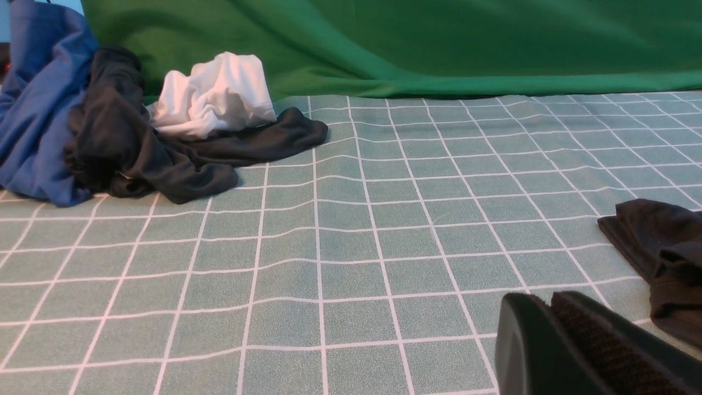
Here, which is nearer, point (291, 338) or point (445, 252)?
point (291, 338)

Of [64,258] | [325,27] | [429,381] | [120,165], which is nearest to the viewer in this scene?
[429,381]

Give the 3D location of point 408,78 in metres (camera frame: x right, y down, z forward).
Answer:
(0.069, -0.156, 0.619)

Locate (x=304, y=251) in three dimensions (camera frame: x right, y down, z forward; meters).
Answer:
(-0.037, 0.037, 0.380)

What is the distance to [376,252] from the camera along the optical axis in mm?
381

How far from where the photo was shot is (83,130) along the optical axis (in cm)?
41.1

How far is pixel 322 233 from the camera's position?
400 millimetres

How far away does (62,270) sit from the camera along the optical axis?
366 mm

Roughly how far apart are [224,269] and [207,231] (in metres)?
0.053

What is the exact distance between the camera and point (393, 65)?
613 millimetres

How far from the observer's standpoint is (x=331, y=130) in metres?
0.560

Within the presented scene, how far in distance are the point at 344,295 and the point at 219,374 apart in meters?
0.096

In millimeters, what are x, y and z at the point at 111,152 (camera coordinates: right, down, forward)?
(-202, -42, 415)

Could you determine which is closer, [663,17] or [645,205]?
[645,205]

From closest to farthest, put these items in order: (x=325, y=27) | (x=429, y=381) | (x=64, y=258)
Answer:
(x=429, y=381) → (x=64, y=258) → (x=325, y=27)

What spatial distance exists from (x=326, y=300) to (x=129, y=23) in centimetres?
43.6

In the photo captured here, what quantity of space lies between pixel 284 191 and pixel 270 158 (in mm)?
60

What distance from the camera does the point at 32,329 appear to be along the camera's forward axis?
318 millimetres

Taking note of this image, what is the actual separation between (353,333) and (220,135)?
266 millimetres

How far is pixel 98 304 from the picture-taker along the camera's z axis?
0.335m

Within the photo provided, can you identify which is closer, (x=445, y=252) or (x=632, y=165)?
(x=445, y=252)

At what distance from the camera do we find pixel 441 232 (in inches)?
15.80

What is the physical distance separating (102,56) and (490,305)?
1.461 ft
